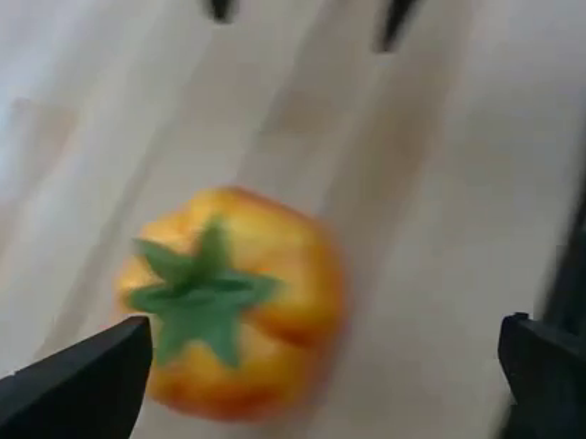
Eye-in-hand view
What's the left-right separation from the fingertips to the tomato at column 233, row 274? 2.6 cm to the left
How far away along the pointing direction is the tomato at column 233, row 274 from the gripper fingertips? 3.0 cm
